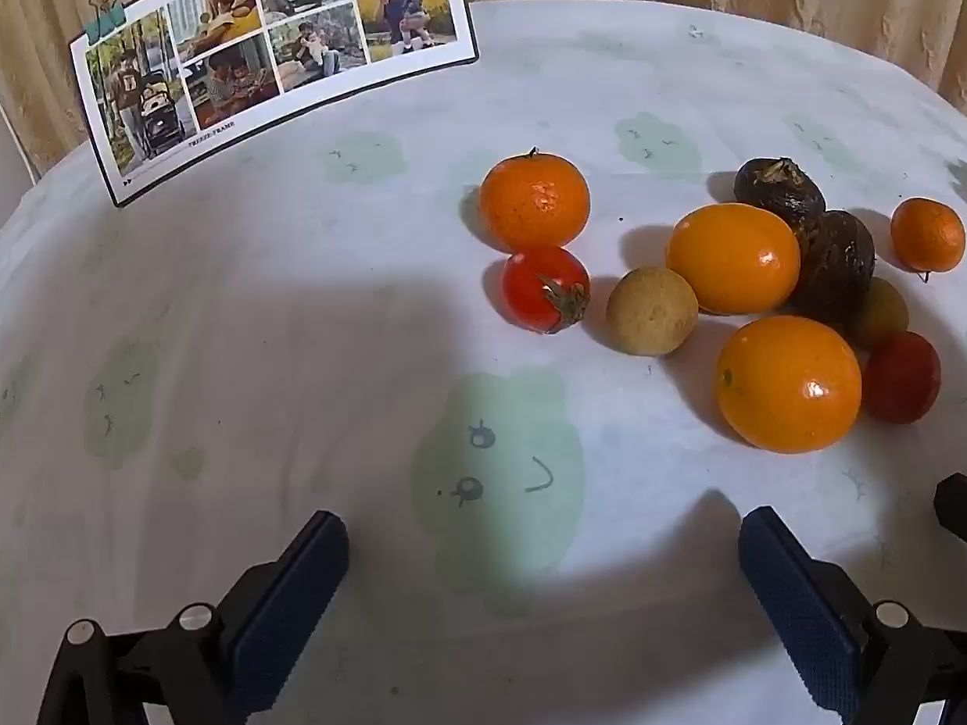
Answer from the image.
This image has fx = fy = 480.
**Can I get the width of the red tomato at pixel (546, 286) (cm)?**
Just about 2.5 centimeters.

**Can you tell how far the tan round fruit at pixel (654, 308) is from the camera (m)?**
Its depth is about 0.130 meters.

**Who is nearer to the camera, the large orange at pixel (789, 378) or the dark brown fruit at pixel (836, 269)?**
The large orange.

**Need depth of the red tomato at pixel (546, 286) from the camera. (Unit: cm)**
It's about 13.4 centimeters away.

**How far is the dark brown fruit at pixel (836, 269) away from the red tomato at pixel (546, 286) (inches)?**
3.6 inches

